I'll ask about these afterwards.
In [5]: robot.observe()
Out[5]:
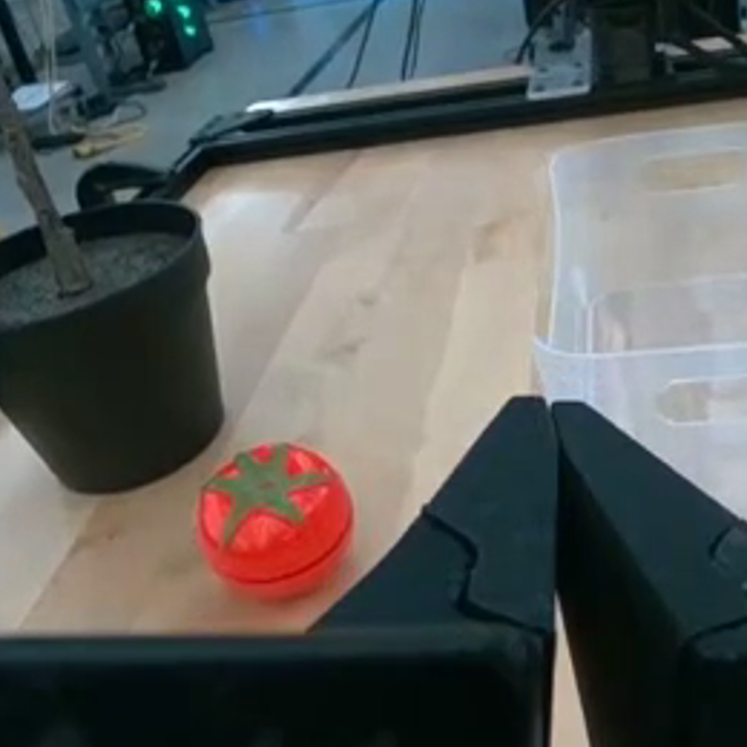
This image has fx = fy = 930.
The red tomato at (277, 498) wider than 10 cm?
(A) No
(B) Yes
(A)
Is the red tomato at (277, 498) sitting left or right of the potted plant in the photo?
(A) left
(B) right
(B)
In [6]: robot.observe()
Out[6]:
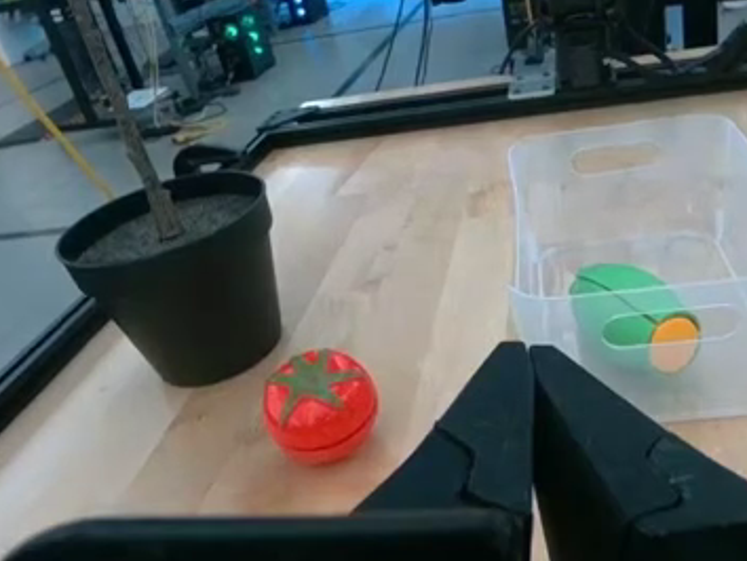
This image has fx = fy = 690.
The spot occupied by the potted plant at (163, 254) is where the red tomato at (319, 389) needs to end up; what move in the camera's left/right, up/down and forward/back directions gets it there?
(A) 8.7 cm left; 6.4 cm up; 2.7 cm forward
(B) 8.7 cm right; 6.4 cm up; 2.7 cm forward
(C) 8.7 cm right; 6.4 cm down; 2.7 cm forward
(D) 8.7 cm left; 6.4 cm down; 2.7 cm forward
(A)
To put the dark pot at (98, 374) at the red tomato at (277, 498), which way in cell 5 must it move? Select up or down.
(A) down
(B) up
(A)
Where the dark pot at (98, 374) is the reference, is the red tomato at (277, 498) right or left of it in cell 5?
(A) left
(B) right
(B)
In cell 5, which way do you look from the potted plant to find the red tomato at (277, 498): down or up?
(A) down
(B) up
(A)
